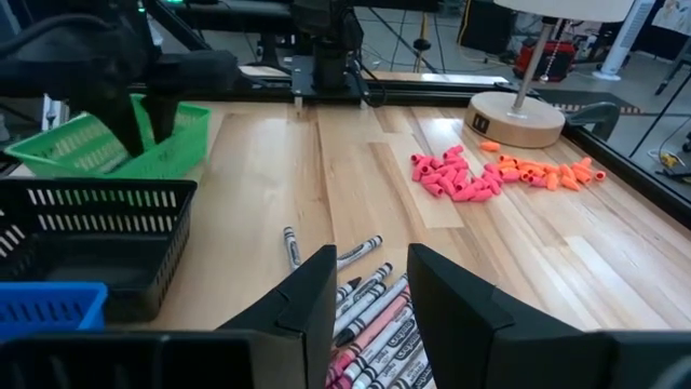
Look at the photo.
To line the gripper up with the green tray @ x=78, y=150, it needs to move 27.7cm to the left.
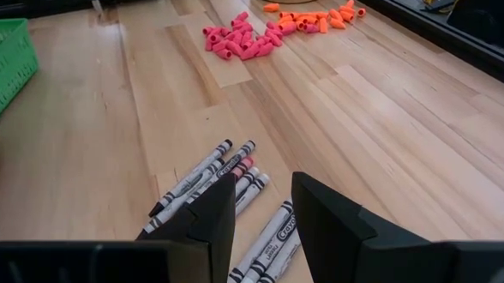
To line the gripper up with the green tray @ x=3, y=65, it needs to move 26.3cm to the left.
